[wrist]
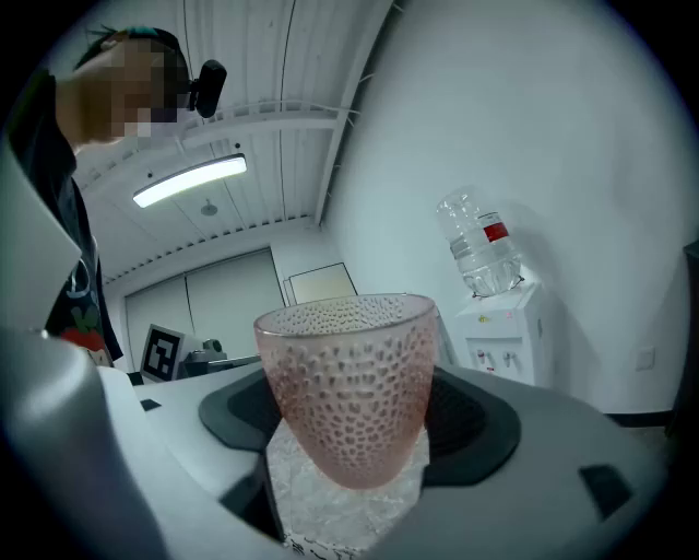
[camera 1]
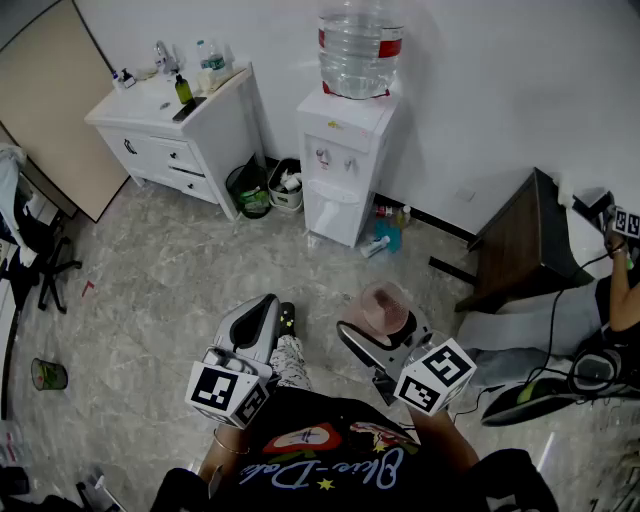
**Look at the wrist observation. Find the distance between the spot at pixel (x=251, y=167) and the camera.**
5.1 feet

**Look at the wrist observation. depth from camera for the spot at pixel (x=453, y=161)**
2.3 feet

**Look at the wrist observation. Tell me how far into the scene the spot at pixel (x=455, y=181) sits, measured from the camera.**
2.5 feet

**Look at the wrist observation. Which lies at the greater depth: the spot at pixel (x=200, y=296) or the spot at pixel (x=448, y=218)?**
the spot at pixel (x=200, y=296)

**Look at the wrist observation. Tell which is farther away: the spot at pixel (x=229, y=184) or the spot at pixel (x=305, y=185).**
the spot at pixel (x=305, y=185)

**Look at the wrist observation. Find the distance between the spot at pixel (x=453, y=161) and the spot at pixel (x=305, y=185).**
6.8 feet

